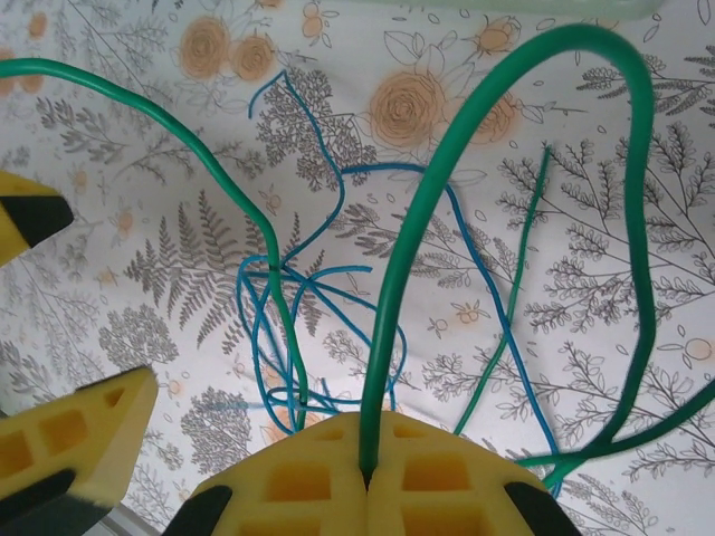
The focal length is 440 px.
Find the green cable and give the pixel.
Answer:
(380, 357)

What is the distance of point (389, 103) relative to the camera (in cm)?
23.2

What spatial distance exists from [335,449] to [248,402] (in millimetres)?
211

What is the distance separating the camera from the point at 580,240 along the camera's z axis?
0.647 feet

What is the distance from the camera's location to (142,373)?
0.14m

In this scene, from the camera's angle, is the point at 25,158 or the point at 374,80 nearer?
the point at 374,80

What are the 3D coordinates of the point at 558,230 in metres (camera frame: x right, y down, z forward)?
(0.091, -0.017, 0.201)

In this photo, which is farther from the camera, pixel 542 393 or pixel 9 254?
pixel 542 393

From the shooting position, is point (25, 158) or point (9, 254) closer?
point (9, 254)

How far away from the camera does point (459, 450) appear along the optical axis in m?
0.07

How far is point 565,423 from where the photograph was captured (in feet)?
0.66

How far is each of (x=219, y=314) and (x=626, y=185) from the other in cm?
23.2

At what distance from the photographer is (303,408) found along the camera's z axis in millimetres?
252

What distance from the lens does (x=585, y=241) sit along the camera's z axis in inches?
7.73

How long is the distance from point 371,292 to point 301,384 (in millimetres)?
69

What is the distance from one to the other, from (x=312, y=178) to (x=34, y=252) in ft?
0.85

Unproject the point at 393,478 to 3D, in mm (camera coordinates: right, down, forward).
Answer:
(5, 32, 65)

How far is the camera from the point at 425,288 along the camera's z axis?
0.23 meters
